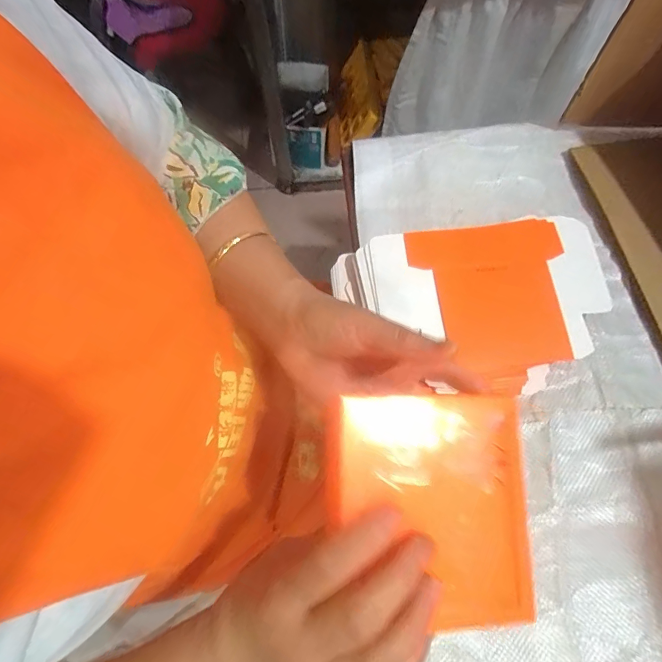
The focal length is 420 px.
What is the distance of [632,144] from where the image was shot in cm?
56.0

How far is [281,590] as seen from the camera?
219 millimetres

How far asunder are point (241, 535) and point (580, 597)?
30.3 cm

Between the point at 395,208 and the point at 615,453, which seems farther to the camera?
the point at 395,208

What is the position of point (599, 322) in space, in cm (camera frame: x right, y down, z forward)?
(29.4, -0.9, 46.1)

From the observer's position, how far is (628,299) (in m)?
0.477

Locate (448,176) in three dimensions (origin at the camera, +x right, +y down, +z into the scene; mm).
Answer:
(154, -203, 552)

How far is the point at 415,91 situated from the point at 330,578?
1164 millimetres

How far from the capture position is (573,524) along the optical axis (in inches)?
15.27

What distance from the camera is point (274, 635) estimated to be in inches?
8.55

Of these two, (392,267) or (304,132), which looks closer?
(392,267)

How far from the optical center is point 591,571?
0.377 meters

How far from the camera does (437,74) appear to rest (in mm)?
1028

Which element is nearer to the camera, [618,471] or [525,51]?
[618,471]

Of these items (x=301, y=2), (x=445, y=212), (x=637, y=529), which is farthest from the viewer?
(x=301, y=2)

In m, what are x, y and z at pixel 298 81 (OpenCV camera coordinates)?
(-0.099, -0.755, 1.270)

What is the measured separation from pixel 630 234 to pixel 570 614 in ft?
1.371

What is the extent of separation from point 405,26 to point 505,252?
132.8 cm

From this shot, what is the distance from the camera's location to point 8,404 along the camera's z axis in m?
0.150

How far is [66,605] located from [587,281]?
51.5 centimetres

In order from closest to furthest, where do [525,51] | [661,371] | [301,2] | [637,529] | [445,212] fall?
[637,529]
[661,371]
[445,212]
[525,51]
[301,2]

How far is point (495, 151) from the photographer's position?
1.856ft

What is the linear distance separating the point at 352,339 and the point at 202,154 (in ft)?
0.661
